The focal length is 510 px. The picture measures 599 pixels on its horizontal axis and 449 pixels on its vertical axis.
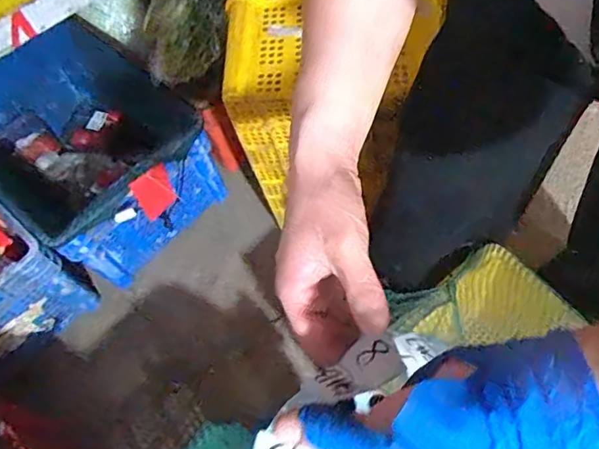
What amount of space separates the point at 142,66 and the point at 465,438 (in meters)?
1.47

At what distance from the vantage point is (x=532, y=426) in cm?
23.3

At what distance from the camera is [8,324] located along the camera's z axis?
113.2cm

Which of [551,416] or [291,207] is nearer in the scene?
[551,416]

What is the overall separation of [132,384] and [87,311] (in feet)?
0.66

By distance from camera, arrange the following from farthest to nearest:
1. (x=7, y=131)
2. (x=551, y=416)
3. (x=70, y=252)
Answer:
1. (x=7, y=131)
2. (x=70, y=252)
3. (x=551, y=416)

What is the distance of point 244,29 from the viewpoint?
877 millimetres

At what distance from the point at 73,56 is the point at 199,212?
58.0 centimetres

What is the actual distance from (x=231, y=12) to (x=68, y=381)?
865 millimetres

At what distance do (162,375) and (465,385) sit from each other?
3.372ft

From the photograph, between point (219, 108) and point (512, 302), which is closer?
point (512, 302)

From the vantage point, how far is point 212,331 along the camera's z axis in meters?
1.24

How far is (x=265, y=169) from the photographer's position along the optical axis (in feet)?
3.34

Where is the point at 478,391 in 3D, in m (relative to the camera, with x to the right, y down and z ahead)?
(0.090, 0.083, 0.249)

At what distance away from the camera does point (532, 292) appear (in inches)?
32.68

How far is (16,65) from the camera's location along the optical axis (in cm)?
137.0

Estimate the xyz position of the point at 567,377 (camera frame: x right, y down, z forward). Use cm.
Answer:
(13.1, 7.5, 23.7)

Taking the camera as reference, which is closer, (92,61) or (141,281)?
(141,281)

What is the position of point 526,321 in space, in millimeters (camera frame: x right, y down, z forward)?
(383, 162, 822)

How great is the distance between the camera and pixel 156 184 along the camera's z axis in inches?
44.09

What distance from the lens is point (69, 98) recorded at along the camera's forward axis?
1.50m

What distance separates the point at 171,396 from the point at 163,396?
16mm

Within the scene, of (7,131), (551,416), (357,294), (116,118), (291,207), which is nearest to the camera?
(551,416)
